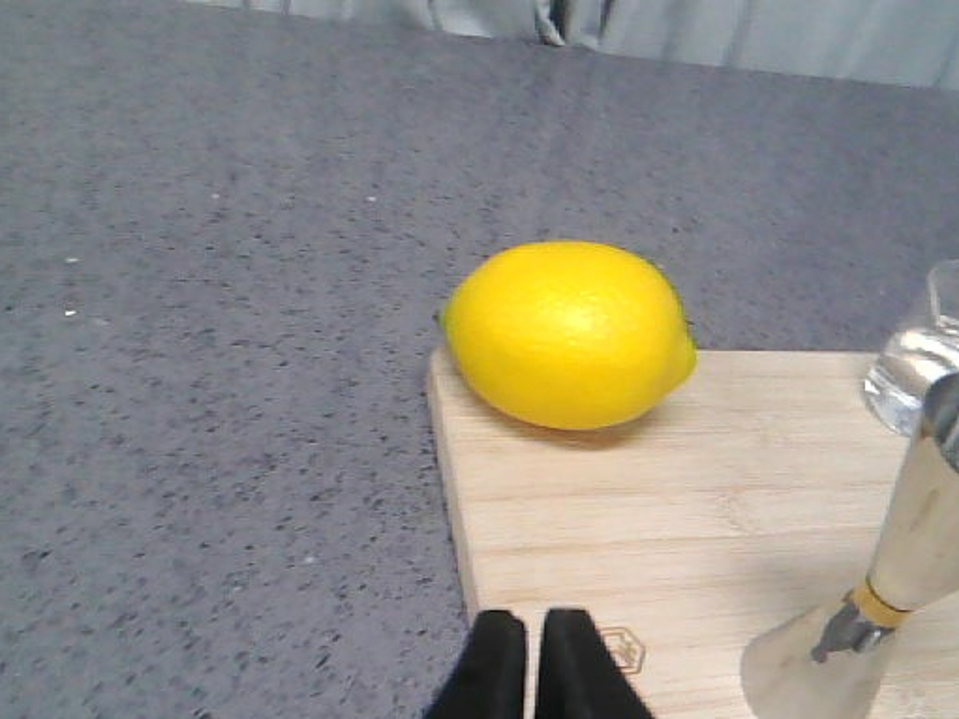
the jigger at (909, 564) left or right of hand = Right
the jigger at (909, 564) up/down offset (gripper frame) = Down 0.041 m
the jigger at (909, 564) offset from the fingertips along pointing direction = 0.099 m
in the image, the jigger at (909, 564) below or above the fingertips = Above
